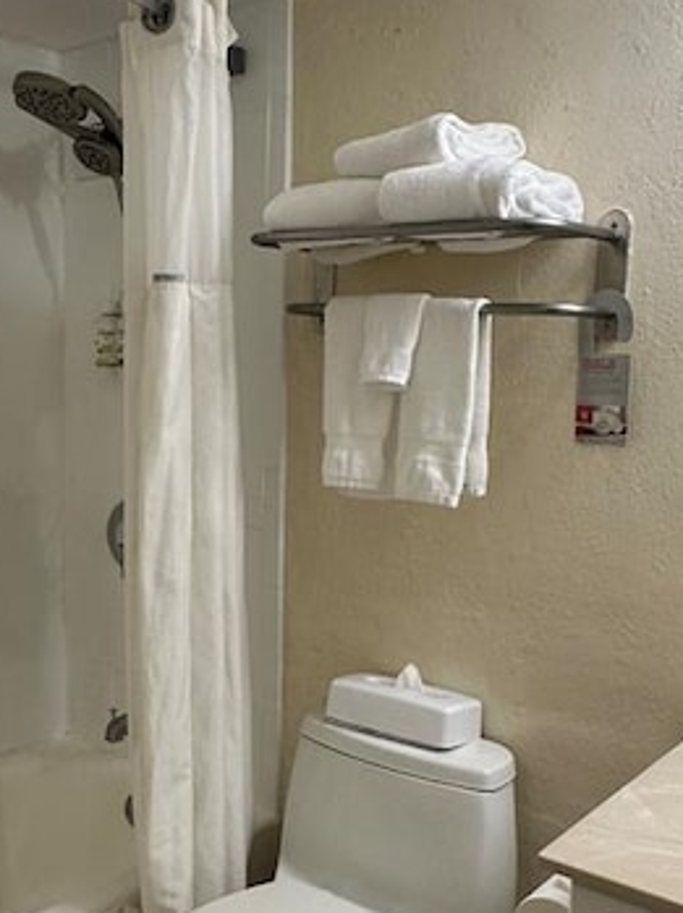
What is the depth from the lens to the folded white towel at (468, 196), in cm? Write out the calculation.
Opposite edges: (377, 192), (580, 192)
Real size across the view ≈ 30.7 cm
Size in pixels = 580 - 377 = 203 px
Focal length ≈ 1000 px
Distance from the camera = focal length × real size / size in pixels = 1000 × 30.7 / 203 = 151.2 cm
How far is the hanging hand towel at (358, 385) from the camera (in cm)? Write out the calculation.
Opposite edges: (361, 297), (358, 498)
Real size across the view ≈ 34.9 cm
Size in pixels = √((361 - 358)² + (498 - 297)²) = 201 px
Distance from the camera = focal length × real size / size in pixels = 1000 × 34.9 / 201 = 173.6 cm
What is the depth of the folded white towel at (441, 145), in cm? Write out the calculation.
Opposite edges: (333, 156), (522, 135)
Real size across the view ≈ 29.9 cm
Size in pixels = √((522 - 333)² + (156 - 135)²) = 190 px
Distance from the camera = focal length × real size / size in pixels = 1000 × 29.9 / 190 = 157.4 cm
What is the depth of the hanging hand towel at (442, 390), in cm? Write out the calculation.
Opposite edges: (448, 297), (438, 505)
Real size across the view ≈ 34.3 cm
Size in pixels = √((448 - 438)² + (505 - 297)²) = 208 px
Distance from the camera = focal length × real size / size in pixels = 1000 × 34.3 / 208 = 164.9 cm
